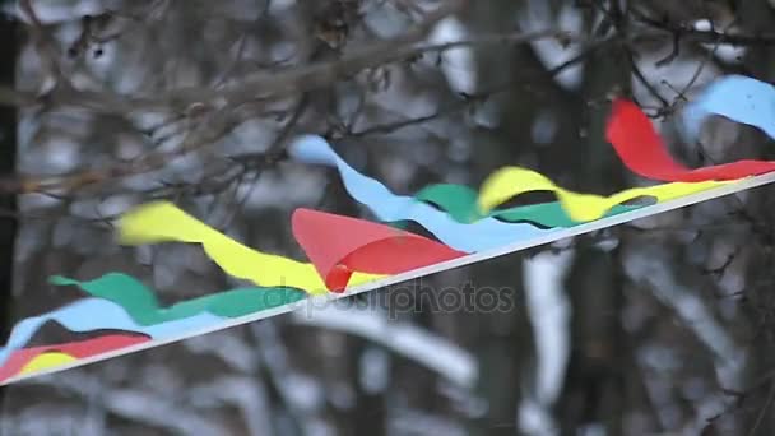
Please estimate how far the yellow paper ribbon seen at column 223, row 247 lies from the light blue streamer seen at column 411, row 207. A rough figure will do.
0.2 m.

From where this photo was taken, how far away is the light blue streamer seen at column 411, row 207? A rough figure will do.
1.3 m.

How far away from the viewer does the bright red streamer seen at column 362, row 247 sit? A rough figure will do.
1.3 m.

